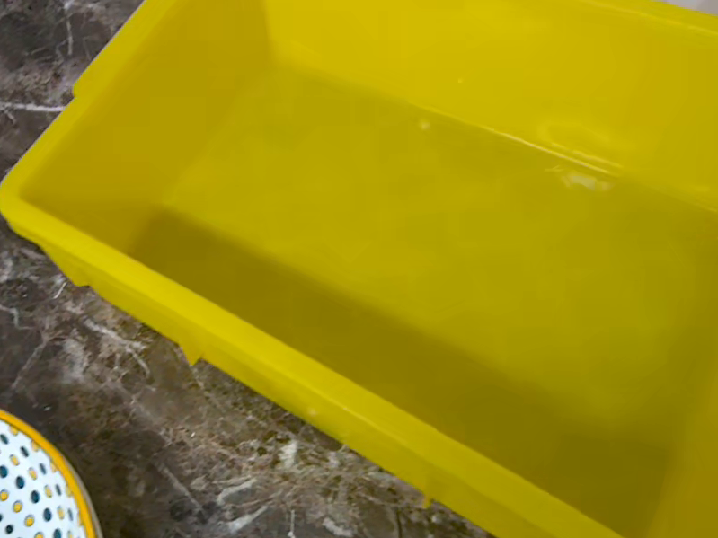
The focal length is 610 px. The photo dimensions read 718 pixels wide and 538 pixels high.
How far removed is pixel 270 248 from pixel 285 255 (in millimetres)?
11

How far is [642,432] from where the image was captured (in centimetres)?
32.0

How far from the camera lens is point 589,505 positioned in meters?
0.30

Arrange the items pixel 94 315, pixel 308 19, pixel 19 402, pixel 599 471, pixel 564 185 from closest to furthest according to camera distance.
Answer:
pixel 599 471
pixel 19 402
pixel 94 315
pixel 564 185
pixel 308 19

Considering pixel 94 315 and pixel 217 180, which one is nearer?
pixel 94 315

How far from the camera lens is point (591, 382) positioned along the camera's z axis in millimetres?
334

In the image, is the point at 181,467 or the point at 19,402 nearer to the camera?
the point at 181,467

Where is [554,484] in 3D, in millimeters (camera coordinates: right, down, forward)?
(95, 102, 307)

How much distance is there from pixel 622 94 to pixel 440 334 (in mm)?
149

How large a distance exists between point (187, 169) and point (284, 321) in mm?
136

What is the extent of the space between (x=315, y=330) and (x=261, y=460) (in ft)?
0.25

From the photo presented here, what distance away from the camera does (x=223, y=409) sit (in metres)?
0.34

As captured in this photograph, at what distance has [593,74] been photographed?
363 mm

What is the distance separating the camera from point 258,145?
1.404ft

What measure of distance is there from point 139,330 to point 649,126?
0.31m

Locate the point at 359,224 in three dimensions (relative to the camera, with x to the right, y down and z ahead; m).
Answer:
(-0.002, -0.023, 0.389)

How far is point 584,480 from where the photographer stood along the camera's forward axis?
0.31 meters

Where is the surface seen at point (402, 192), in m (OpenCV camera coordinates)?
(0.024, -0.042, 0.399)

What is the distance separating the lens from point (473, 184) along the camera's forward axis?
0.40 m

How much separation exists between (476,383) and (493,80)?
0.558 ft

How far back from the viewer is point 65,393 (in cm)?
34.5

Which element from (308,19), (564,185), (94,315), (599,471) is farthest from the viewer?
(308,19)

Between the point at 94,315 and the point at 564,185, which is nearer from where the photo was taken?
the point at 94,315
